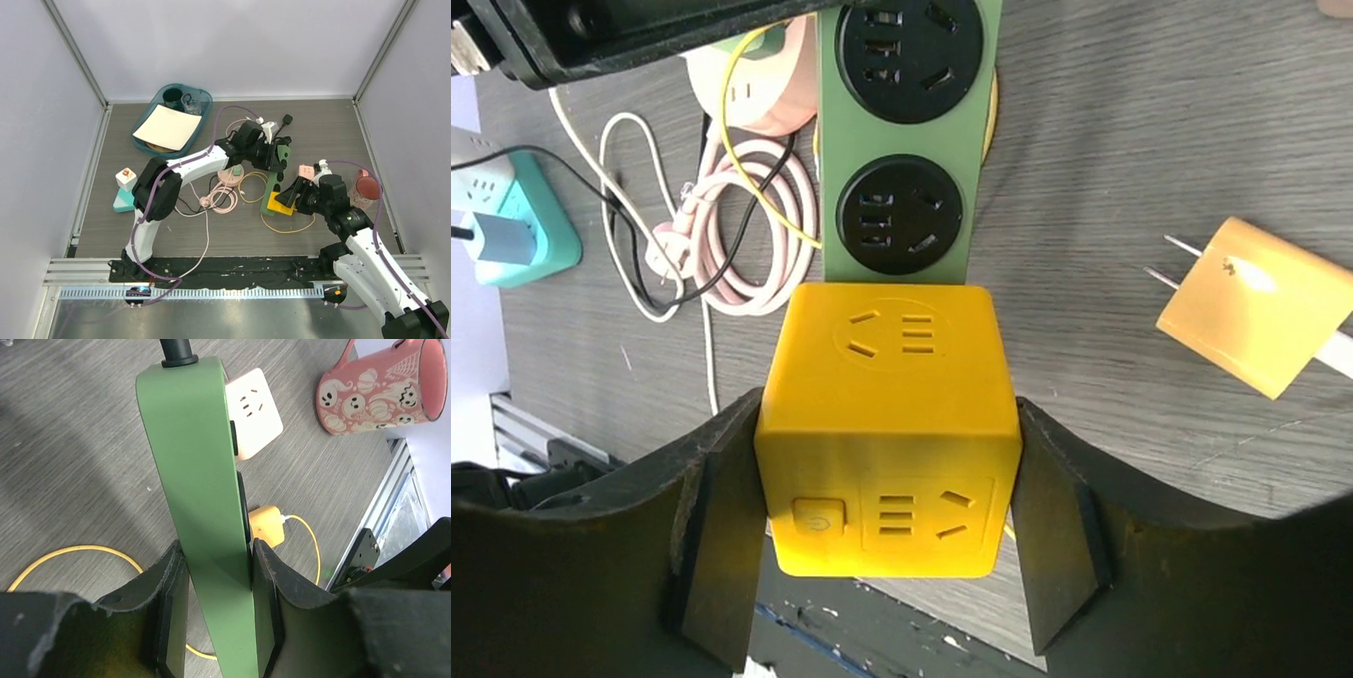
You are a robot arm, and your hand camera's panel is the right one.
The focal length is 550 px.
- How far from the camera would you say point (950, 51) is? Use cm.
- 13.7 cm
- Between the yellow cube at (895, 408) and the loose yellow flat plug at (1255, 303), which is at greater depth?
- the loose yellow flat plug
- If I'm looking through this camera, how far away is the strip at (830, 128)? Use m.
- 0.149 m
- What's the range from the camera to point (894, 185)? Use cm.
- 15.3 cm
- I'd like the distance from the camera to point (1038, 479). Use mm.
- 110 mm
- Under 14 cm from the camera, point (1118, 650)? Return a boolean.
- true
